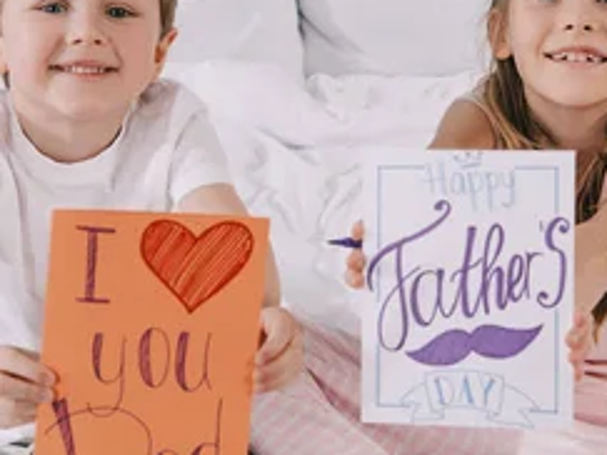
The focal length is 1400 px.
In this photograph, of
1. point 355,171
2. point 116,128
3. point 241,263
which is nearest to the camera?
point 241,263

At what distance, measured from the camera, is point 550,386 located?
1.14 m

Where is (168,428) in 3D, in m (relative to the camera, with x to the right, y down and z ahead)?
(-0.10, 0.15, 1.07)

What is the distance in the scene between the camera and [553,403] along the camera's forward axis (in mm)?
1141

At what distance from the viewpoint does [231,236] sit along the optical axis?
3.47 feet

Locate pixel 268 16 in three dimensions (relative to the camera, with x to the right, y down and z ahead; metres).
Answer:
(-0.05, -0.29, 1.91)

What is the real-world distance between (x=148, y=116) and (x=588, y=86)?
15.9 inches

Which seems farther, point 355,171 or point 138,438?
point 355,171

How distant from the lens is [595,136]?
4.51ft

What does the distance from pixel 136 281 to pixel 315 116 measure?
81 cm

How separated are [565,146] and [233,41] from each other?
64 centimetres

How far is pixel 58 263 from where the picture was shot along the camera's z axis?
1.04m

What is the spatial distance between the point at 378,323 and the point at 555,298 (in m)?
0.14

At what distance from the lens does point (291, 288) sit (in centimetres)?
154

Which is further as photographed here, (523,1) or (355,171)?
(355,171)

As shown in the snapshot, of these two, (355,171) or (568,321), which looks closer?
(568,321)

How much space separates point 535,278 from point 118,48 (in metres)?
0.40

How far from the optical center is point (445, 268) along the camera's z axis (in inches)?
44.8

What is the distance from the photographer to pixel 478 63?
1925mm

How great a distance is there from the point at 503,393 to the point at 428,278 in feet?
0.36

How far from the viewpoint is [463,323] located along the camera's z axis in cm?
114

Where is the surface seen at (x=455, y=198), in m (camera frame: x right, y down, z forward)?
(0.12, -0.02, 1.14)

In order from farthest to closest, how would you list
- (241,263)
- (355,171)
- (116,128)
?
(355,171), (116,128), (241,263)
